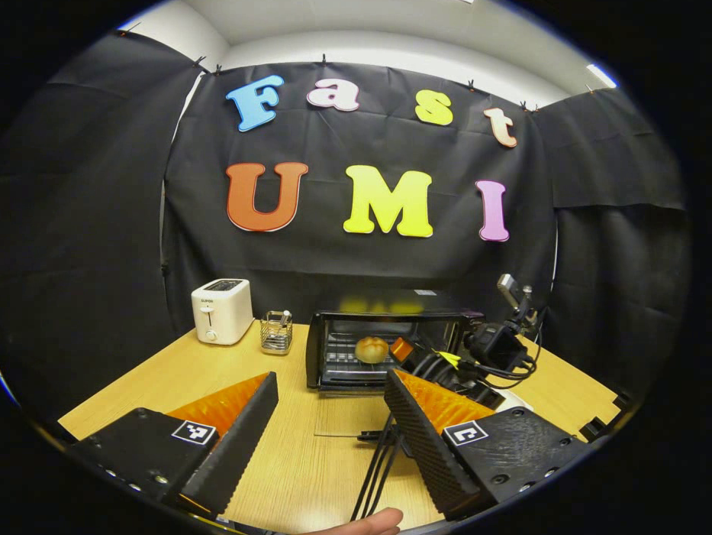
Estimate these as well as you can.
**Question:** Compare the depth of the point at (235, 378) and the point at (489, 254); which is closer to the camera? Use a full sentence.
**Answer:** Of the point at (235, 378) and the point at (489, 254), the lower depth value goes to the point at (235, 378).

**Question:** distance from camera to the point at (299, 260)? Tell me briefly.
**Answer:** The depth of the point at (299, 260) is 83.1 cm.

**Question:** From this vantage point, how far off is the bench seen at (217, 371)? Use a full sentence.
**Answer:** The image puts the bench seen at (217, 371) at a depth of 40.7 cm.

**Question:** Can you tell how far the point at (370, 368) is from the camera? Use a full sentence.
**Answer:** Relative to the camera, the point at (370, 368) sits at a depth of 44.5 cm.

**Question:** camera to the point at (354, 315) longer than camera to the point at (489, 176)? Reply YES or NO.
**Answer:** NO

